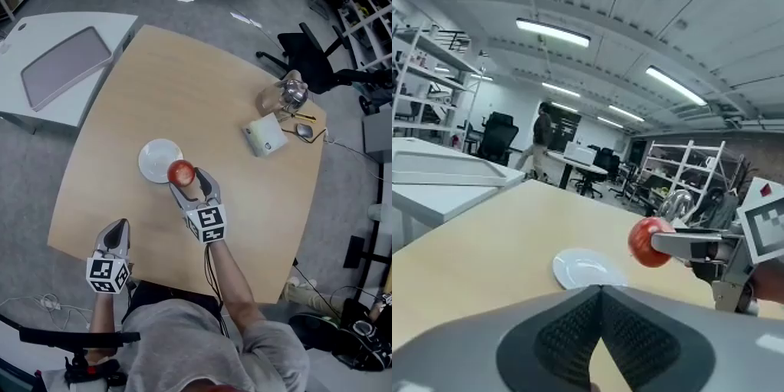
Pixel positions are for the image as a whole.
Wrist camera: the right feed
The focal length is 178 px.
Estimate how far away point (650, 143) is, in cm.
504.9
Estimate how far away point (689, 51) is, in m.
1.94
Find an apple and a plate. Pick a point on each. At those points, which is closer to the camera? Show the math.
Apple: at (648, 242), depth ≈ 25.3 cm
Plate: at (585, 268), depth ≈ 34.4 cm
Depths: 25.3 < 34.4
Closer: apple
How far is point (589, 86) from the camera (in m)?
4.67
